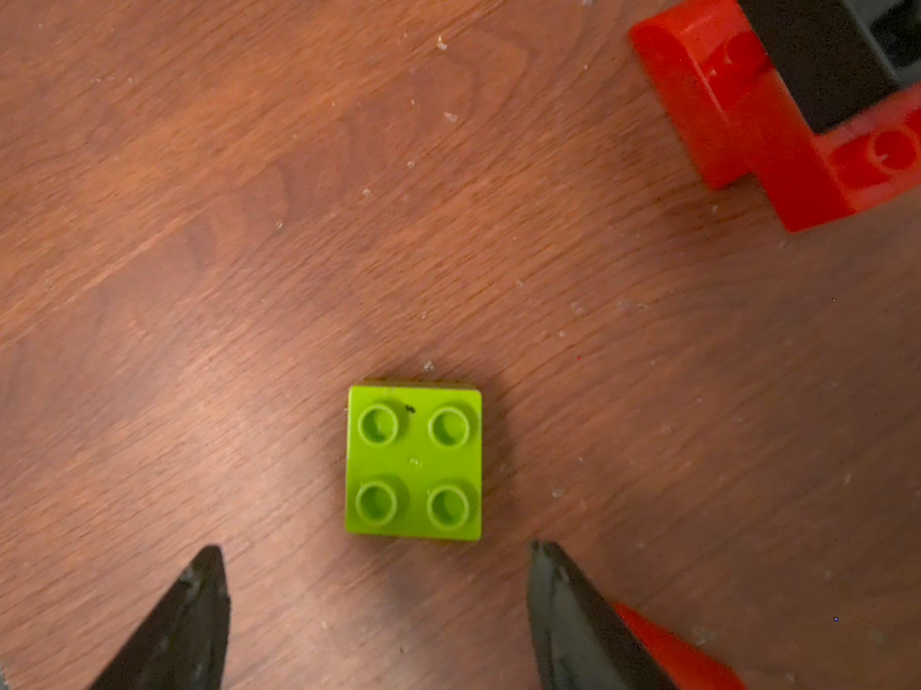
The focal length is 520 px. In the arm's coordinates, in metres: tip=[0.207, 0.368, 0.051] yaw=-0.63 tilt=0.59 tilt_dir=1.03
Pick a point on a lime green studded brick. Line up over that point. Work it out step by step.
Lime green studded brick: at (415, 463)
Spot straight below the gripper: (392, 533)
Gap right in the picture ≈ 0.005 m
Gap up in the picture ≈ 0.015 m
Picture right, in the arm's axes = (cos(yaw), sin(yaw)) = (cos(-0.63), sin(-0.63)) = (0.808, -0.589)
Picture up, in the arm's axes = (-sin(yaw), cos(yaw)) = (0.589, 0.808)
Move = gap right * picture right + gap up * picture up = 0.005 * (0.808, -0.589) + 0.015 * (0.589, 0.808) = (0.013, 0.009) m
Target = tip + move = (0.207, 0.368) + (0.013, 0.009) = (0.220, 0.377) m
Length of the move = sqrt(0.013^2 + 0.009^2) = 0.016 m
Lined up before the move (within 0.02 m)? 0.016 < 0.02, so yes
